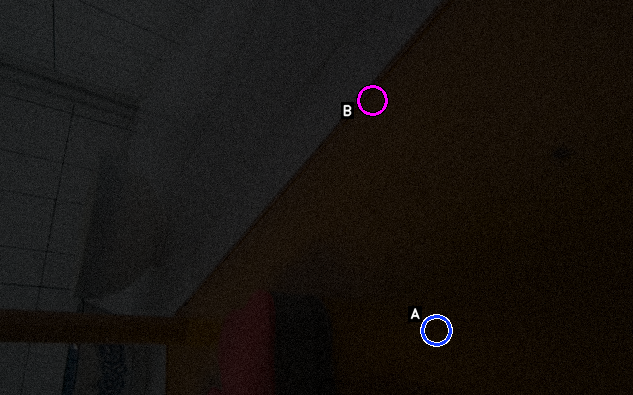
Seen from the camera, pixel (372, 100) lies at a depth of 12.8 cm.
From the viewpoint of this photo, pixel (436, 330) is 8.9 cm away.
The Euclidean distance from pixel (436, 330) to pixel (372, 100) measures 7.0 cm.
